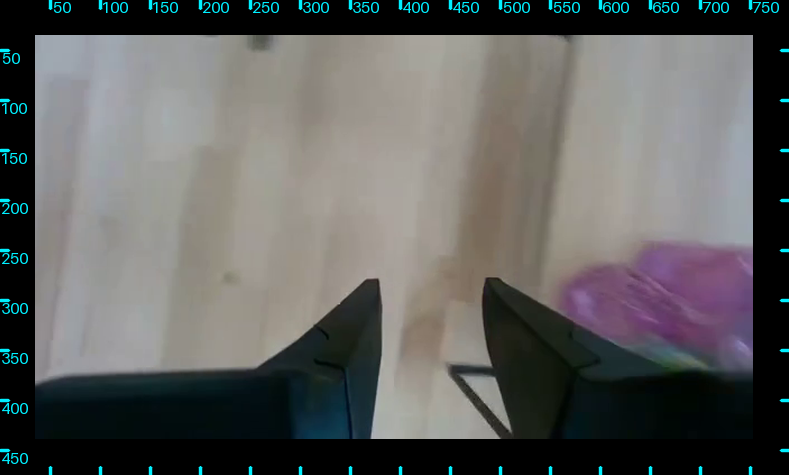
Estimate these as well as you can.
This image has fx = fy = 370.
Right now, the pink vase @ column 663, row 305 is 0.233 metres from the gripper tips.
